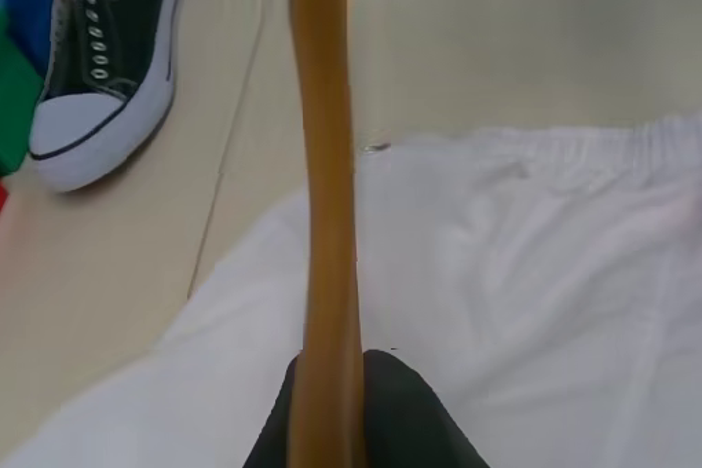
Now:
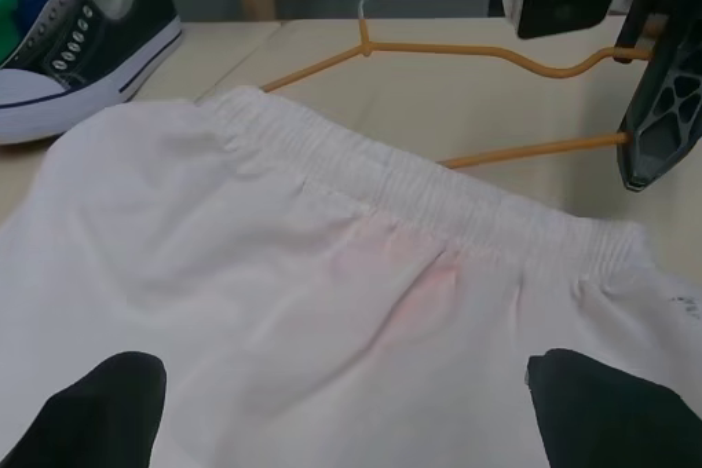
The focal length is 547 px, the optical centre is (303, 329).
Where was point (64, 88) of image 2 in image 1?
[120, 100]
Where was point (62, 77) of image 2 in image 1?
[111, 88]
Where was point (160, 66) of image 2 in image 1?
[181, 31]
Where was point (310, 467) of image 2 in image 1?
out of view
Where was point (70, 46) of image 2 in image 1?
[95, 46]
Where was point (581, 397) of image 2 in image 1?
on the gripper
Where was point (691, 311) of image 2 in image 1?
out of view
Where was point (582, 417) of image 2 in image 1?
on the gripper
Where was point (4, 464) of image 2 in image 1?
on the gripper
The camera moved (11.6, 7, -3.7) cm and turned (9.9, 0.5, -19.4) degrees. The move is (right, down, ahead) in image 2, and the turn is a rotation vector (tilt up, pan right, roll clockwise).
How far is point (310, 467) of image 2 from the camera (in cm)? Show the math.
Match in image 1: out of view, so can't triangulate
Depth ~ 18.1 cm
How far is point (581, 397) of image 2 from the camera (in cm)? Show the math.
Match in image 1: it moves with the camera, so can't triangulate
Depth ~ 8.4 cm
